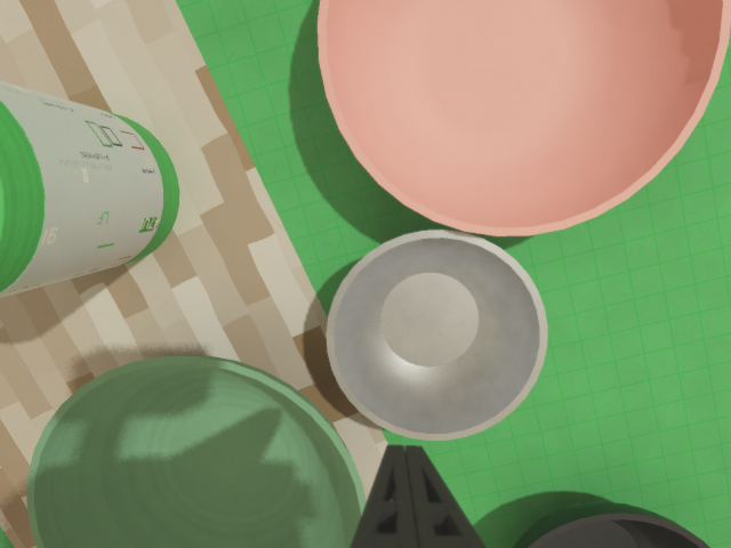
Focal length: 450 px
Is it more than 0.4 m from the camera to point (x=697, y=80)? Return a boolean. False
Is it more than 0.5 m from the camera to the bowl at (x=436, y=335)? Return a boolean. False
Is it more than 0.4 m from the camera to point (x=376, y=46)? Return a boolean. False
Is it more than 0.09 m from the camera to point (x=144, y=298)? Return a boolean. True
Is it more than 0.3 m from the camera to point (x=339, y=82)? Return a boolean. False
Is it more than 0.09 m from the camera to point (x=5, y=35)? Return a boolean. True
